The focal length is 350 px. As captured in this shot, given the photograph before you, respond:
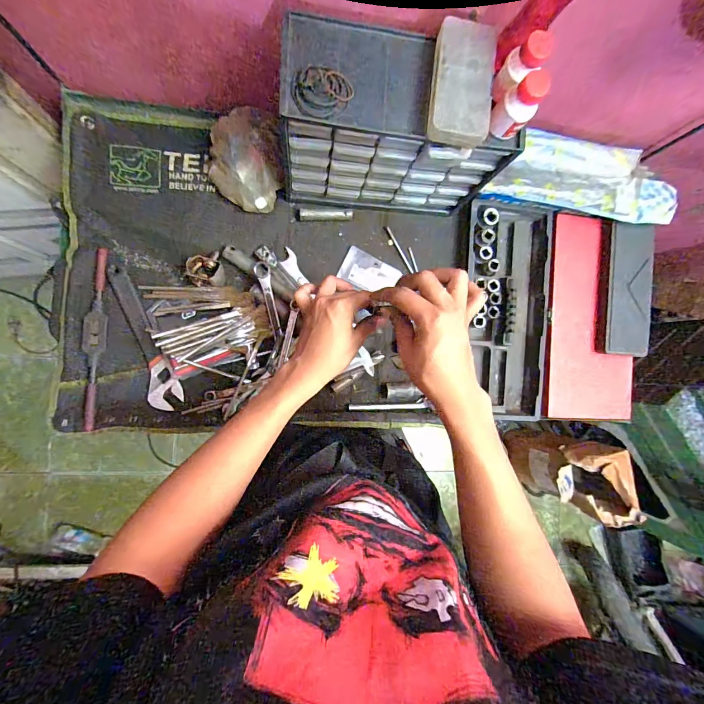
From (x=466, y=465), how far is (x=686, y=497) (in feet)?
3.723

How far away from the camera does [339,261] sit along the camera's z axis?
602 millimetres

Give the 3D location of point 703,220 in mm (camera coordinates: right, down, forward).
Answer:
(831, -311, 829)

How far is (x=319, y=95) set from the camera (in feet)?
1.285

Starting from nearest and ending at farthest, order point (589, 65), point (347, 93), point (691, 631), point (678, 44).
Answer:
point (347, 93) → point (678, 44) → point (589, 65) → point (691, 631)

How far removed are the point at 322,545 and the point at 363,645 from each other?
77 mm

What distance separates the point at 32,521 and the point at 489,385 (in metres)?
1.494

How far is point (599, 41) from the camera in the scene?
1.814 ft

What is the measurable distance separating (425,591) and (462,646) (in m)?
0.046

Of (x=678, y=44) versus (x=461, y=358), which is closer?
(x=461, y=358)

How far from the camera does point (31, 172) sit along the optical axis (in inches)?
23.80

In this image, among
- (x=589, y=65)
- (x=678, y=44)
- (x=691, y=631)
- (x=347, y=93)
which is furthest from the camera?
(x=691, y=631)

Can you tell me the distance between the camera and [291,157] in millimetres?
472

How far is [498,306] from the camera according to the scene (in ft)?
2.043

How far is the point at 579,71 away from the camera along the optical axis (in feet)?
1.940

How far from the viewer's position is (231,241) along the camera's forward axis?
573 millimetres

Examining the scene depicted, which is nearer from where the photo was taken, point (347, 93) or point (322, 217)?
point (347, 93)

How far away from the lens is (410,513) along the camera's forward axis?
36.7cm

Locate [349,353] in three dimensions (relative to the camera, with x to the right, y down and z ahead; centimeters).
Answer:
(-0.3, 0.1, 42.9)

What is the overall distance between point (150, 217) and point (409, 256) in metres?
0.432

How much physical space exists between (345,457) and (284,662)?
9.06 inches

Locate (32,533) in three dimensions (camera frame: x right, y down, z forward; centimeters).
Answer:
(-105.8, 59.9, 114.8)

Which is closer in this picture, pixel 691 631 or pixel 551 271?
pixel 551 271
